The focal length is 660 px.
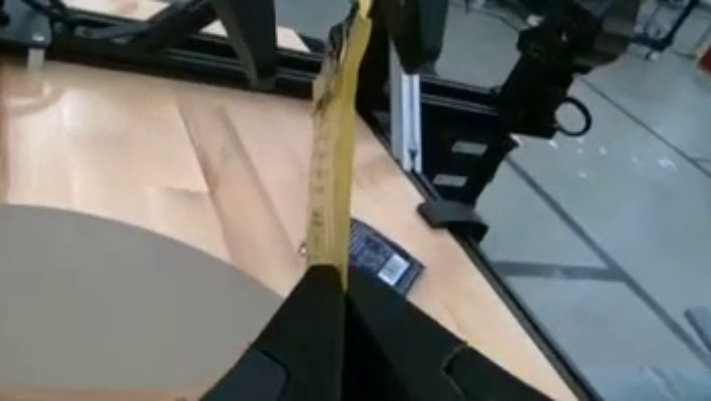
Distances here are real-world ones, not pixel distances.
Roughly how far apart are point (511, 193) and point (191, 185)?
243.9cm

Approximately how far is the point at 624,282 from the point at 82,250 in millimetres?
2438

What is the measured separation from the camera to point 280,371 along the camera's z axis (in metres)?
0.069

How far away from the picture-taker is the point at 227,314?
1.169 ft

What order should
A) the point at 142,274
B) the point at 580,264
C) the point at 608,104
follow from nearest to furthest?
the point at 142,274
the point at 580,264
the point at 608,104

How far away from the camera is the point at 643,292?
249.0 centimetres

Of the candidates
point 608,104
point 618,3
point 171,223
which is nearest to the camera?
point 171,223

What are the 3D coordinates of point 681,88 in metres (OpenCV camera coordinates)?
(2.647, -0.926, 5.664)

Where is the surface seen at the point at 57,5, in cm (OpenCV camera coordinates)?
(-24.9, -16.3, 51.8)

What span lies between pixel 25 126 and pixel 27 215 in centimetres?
9.7

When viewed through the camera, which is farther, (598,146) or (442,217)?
(598,146)

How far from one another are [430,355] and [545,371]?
1.267 ft

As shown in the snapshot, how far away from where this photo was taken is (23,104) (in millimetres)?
440

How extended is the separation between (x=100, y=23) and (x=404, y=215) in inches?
12.22

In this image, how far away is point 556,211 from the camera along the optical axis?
2.801 m

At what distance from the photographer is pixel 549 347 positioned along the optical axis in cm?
45.7

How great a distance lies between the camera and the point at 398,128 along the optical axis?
1.986 feet

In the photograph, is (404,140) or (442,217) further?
(404,140)

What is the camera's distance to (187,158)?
0.468 metres

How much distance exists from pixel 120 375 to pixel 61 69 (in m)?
0.304

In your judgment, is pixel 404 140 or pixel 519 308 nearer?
pixel 519 308

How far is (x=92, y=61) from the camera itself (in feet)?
1.711

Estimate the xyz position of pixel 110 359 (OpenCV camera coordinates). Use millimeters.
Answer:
(-116, 75, 300)
